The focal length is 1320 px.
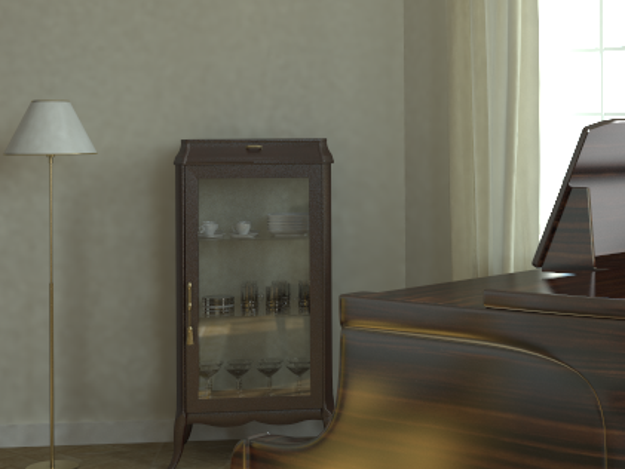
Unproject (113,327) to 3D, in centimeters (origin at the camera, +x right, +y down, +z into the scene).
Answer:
(-90, 42, 624)

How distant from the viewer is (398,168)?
6.17m

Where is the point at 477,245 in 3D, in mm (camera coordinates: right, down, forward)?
(712, 51, 5689)

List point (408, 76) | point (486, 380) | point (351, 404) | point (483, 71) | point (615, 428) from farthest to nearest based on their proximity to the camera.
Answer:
point (408, 76)
point (483, 71)
point (351, 404)
point (486, 380)
point (615, 428)

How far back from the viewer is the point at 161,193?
619 cm

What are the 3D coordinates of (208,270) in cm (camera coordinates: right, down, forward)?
(-43, 15, 566)

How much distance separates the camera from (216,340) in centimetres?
568

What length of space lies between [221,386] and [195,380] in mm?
113

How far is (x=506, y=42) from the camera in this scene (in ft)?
17.8

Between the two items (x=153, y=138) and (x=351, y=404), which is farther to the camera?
(x=153, y=138)

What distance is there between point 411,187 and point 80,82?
159 cm

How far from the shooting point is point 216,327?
224 inches

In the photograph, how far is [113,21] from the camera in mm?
6134

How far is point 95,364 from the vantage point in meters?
6.25

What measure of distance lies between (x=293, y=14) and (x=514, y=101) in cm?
129

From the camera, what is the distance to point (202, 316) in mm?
5675

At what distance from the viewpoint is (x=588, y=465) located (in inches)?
67.3

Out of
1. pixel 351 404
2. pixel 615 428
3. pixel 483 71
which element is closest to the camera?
pixel 615 428

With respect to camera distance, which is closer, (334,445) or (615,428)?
(615,428)

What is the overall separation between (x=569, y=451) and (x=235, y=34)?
462 cm

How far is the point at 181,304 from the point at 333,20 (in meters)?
1.50

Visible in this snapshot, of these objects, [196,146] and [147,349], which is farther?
[147,349]

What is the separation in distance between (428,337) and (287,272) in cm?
378
